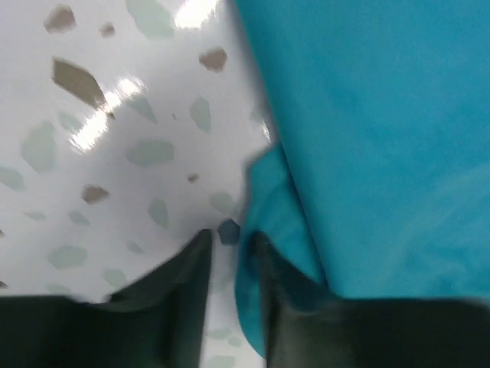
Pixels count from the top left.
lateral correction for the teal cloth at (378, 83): right
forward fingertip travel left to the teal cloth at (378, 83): 0.045 metres
